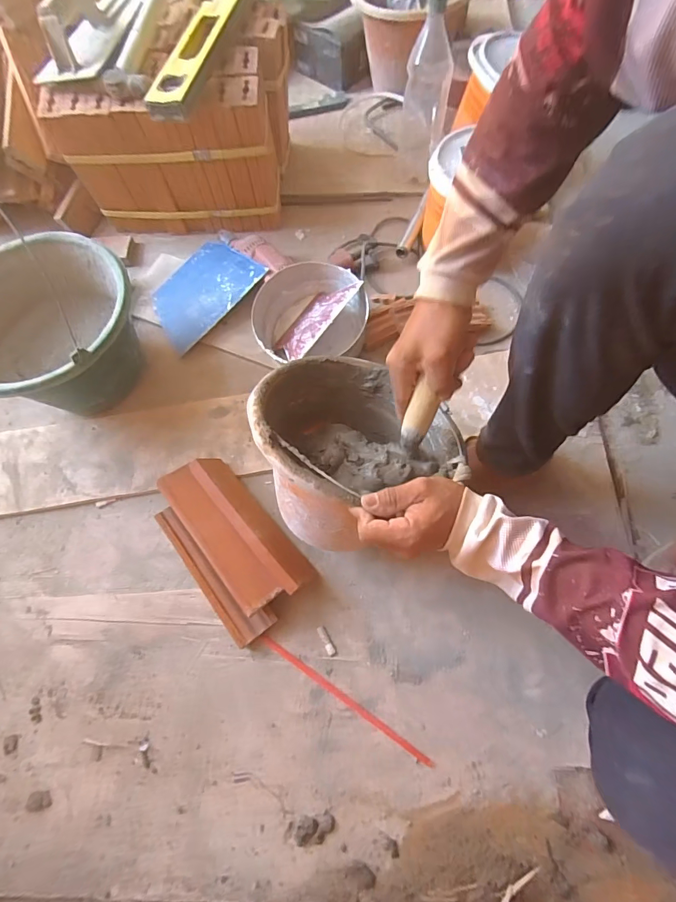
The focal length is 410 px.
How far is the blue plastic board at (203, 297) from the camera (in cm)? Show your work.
Opposite edges: (257, 261), (172, 347)
Real span ≈ 22.1 cm
Apparent span = √((257 − 172)² + (347 − 261)²) = 121 px
Depth = focal length × real span ÷ apparent span = 410 × 22.1 ÷ 121 = 74.9 cm
